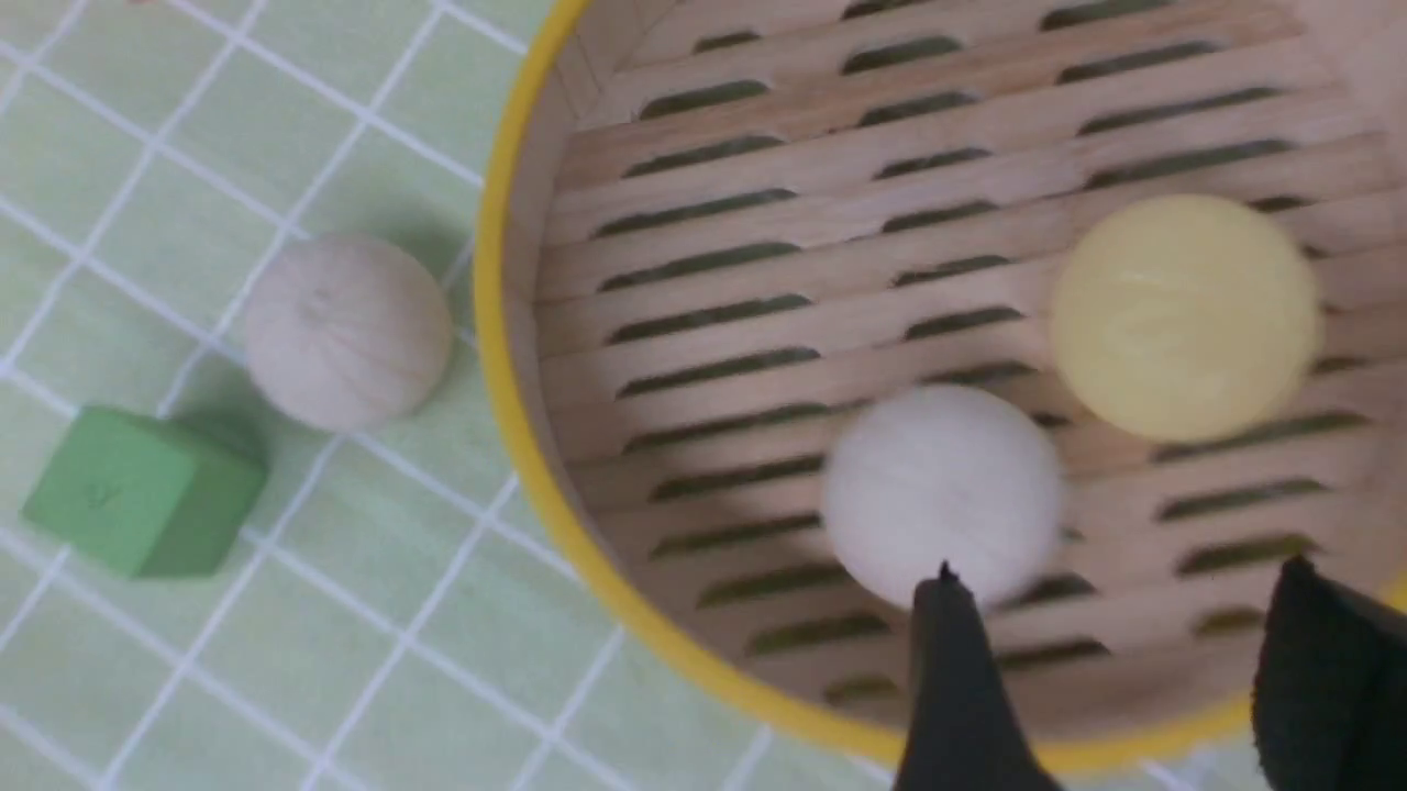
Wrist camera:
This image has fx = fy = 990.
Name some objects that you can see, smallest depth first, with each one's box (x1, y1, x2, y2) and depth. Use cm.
white round toy: [821, 386, 1065, 610], 21.3 cm
yellow round toy: [1051, 196, 1322, 442], 21.6 cm
white round toy: [245, 235, 453, 432], 24.7 cm
green block: [22, 406, 266, 578], 25.4 cm
round wooden steamer basket: [476, 0, 1407, 772], 25.6 cm

